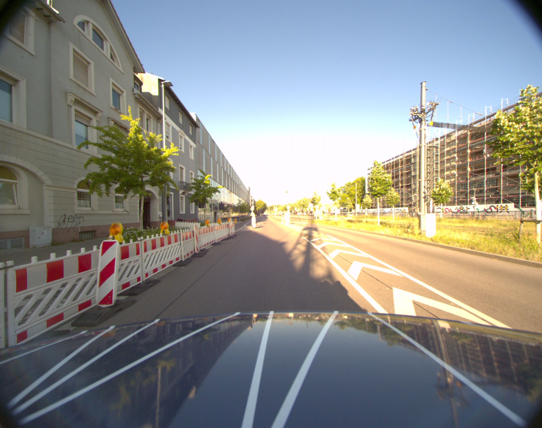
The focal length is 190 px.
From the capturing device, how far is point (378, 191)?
16.4 metres

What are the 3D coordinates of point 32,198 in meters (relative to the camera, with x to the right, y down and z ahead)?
(-10.80, -0.80, 8.57)

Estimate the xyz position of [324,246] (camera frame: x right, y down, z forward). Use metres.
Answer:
(2.54, 1.49, 9.32)

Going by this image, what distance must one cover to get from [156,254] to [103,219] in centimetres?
1080

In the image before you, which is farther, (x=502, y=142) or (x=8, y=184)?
(x=8, y=184)

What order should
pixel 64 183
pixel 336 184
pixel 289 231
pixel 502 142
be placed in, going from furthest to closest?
pixel 336 184 → pixel 289 231 → pixel 64 183 → pixel 502 142

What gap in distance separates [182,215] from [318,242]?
755 inches

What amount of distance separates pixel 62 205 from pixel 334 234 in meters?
16.3

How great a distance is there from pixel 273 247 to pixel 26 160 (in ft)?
37.9

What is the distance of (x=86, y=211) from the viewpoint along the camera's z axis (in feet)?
36.9

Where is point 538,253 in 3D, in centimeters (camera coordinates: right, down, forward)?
(816, 115, 583)

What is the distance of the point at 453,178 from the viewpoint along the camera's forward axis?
46246 mm

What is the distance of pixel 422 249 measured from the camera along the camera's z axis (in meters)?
7.95

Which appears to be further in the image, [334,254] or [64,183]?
[64,183]

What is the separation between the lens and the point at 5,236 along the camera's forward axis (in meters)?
7.66

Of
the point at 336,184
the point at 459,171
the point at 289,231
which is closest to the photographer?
the point at 289,231

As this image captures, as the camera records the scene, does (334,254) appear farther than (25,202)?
No

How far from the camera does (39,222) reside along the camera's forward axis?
29.1 ft

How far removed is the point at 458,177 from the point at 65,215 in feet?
216

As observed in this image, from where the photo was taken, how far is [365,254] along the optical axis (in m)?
7.33

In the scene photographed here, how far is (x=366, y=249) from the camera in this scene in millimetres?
8339

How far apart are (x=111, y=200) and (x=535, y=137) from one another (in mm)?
21004

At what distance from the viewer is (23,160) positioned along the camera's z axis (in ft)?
26.9
